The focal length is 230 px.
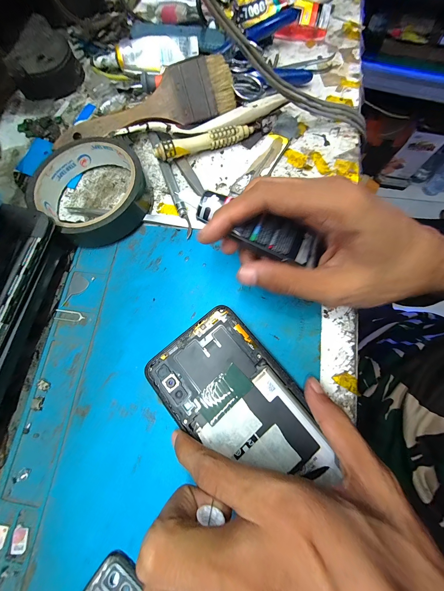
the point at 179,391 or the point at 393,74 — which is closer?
the point at 179,391

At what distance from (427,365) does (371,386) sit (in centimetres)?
7.0

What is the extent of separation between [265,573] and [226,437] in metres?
0.06

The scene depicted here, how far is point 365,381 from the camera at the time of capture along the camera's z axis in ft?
1.08

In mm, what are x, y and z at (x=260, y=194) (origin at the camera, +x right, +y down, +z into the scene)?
(19, -51, 117)

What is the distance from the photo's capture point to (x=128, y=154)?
0.611ft

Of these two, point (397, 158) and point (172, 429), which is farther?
point (397, 158)

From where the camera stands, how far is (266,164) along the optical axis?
20.4 cm

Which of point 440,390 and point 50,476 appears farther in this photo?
point 440,390

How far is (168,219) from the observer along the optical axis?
19.7cm

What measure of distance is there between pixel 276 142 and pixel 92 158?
0.17 metres

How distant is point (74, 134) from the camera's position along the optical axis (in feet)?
0.68

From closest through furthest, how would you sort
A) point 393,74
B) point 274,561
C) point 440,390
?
1. point 274,561
2. point 440,390
3. point 393,74

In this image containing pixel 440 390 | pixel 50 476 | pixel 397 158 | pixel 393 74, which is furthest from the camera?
pixel 397 158

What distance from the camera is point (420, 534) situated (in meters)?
0.10

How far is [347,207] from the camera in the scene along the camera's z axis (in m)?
0.11

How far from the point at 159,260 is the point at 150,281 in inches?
0.75

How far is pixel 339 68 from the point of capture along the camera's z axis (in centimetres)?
24.0

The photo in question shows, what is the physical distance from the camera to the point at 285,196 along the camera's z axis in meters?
0.12

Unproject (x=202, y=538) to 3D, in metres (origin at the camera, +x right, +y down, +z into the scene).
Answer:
(-0.007, 0.091, 0.087)

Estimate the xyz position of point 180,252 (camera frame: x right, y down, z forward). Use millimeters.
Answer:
(-34, -35, 188)

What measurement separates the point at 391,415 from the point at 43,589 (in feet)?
1.17

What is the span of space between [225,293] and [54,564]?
19.2 centimetres
